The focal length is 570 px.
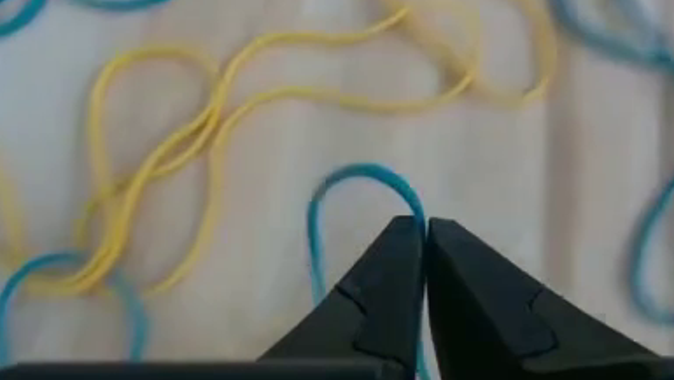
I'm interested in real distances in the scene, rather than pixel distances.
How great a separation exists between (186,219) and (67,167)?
38 millimetres

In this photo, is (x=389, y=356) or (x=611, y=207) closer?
(x=389, y=356)

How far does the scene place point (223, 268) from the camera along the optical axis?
17.0 centimetres

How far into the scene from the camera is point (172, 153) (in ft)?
0.576

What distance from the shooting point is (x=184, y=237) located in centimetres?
17.1

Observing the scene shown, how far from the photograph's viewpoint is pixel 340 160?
17.9 centimetres

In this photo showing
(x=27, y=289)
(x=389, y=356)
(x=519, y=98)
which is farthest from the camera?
(x=519, y=98)

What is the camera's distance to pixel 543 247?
0.178 meters

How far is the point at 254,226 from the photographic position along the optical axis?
0.173 m

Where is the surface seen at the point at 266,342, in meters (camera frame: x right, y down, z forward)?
(-0.019, 0.043, 0.167)

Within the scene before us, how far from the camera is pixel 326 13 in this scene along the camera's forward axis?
0.618 feet

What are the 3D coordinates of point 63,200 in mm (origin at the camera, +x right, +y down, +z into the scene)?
(-78, 3, 171)

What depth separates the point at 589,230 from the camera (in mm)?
180

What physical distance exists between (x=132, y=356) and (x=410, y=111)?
10.9cm

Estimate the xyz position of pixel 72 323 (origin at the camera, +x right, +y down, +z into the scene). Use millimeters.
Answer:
(-72, 36, 164)

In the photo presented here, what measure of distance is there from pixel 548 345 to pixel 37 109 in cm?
16.5

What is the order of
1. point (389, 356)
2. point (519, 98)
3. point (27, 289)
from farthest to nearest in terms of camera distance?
point (519, 98) → point (27, 289) → point (389, 356)

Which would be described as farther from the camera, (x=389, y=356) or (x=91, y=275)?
(x=91, y=275)

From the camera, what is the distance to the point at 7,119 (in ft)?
0.572

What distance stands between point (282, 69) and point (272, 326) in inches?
3.12

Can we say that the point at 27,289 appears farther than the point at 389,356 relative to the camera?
Yes

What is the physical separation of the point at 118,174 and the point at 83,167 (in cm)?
1.0

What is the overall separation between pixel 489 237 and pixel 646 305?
5.5 centimetres
